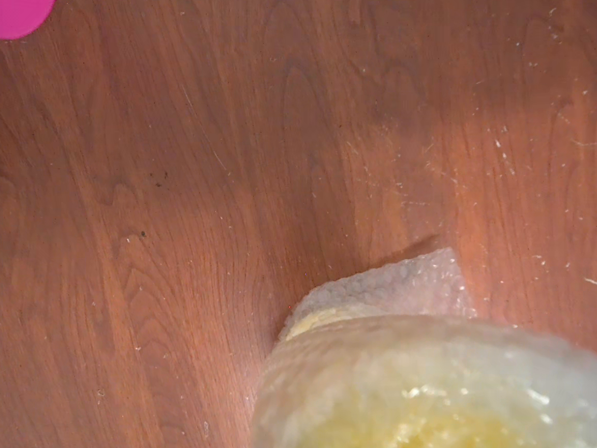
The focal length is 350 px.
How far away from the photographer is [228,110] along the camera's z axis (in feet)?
0.78

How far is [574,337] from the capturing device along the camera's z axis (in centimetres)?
23.3

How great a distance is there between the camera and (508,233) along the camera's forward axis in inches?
9.18

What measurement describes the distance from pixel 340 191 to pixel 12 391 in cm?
28.6

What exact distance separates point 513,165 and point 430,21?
0.10m

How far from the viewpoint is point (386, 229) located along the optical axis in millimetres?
235

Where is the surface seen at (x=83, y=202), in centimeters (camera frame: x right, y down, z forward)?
(-15.3, -1.3, 24.0)

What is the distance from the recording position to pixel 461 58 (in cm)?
23.2

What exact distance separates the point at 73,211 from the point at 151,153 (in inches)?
2.74

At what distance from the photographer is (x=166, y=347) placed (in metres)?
0.24

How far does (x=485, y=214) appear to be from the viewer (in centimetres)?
23.3

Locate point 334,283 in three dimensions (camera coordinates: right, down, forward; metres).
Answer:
(0.024, 0.039, 0.236)

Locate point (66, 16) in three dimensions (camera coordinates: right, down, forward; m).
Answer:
(-0.156, -0.129, 0.238)

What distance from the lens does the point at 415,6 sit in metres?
0.23

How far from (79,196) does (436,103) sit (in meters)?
0.25

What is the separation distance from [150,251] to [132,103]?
0.311ft

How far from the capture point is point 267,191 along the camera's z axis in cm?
23.7

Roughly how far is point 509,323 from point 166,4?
0.983 ft
